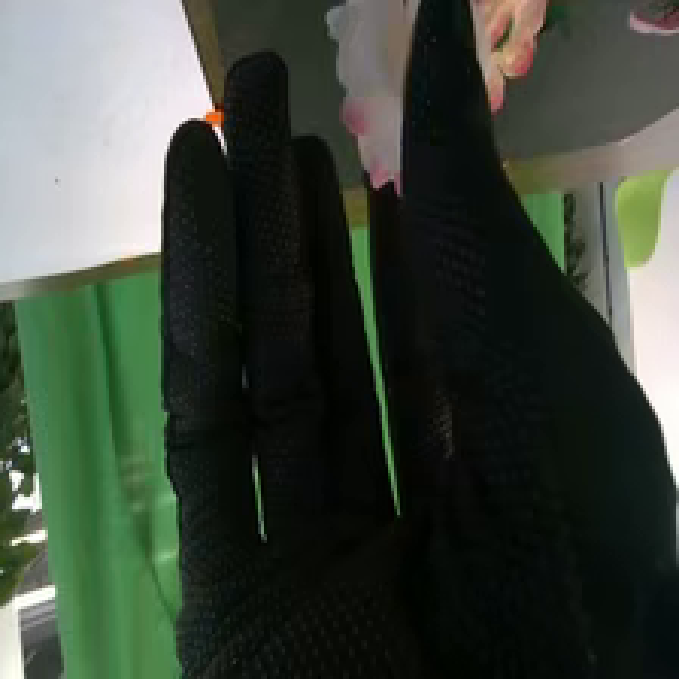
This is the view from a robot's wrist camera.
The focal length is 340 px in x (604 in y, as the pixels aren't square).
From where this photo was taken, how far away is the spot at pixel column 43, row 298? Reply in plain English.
The depth of the spot at pixel column 43, row 298 is 114.6 centimetres.
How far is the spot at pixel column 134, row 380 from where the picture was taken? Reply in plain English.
The spot at pixel column 134, row 380 lies at roughly 120.4 centimetres from the camera.
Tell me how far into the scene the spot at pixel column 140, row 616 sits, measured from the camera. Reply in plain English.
The distance between the lens and the spot at pixel column 140, row 616 is 122.6 centimetres.
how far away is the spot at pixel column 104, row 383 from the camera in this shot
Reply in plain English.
From the viewpoint of this photo, the spot at pixel column 104, row 383 is 119.1 centimetres away.
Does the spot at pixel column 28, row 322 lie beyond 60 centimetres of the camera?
Yes.
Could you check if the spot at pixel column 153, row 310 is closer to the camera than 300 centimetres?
Yes.
